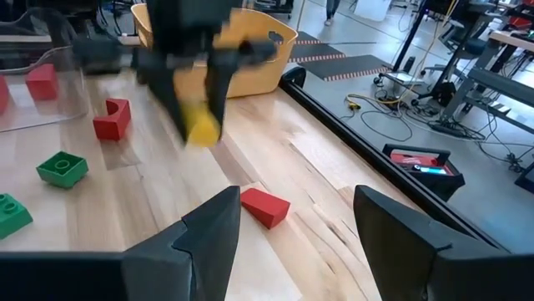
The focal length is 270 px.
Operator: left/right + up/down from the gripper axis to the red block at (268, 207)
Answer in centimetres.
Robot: The sideways and vertical offset from the gripper's axis to the red block at (268, 207) is 1.4 centimetres left and 11.0 centimetres down.
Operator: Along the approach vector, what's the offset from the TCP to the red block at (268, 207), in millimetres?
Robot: Counting only the direction the gripper points, the red block at (268, 207) is ahead of the jaw tips by 168 millimetres.
